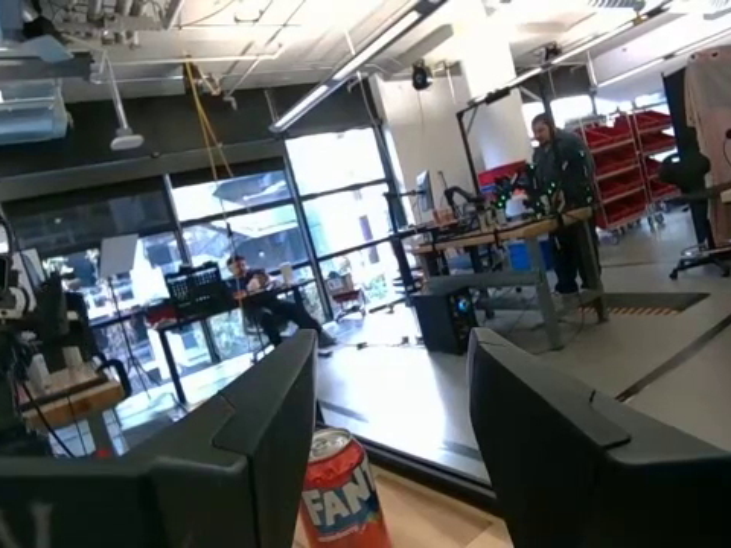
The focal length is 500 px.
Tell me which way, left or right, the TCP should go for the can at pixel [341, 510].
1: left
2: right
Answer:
1
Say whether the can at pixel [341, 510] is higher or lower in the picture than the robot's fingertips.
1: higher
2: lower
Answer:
2
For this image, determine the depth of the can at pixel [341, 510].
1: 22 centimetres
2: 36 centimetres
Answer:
2
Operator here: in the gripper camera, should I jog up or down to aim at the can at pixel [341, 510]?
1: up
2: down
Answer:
2
